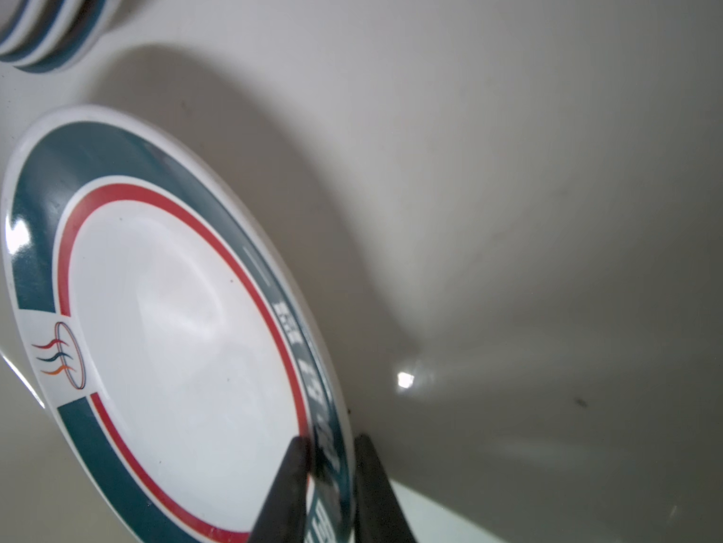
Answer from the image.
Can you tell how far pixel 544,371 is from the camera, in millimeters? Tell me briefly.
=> Pixel 544,371 sits 64 millimeters from the camera.
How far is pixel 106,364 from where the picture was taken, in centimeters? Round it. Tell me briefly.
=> Looking through the camera, pixel 106,364 is about 14 centimeters away.
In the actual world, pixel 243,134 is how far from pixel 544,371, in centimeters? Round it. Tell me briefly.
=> The vector from pixel 243,134 to pixel 544,371 has a length of 8 centimeters.
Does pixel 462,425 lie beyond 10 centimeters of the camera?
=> No
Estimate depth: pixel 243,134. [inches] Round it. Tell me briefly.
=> Pixel 243,134 sits 3 inches from the camera.
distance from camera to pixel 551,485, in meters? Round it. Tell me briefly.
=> Pixel 551,485 lies at roughly 0.07 meters from the camera.
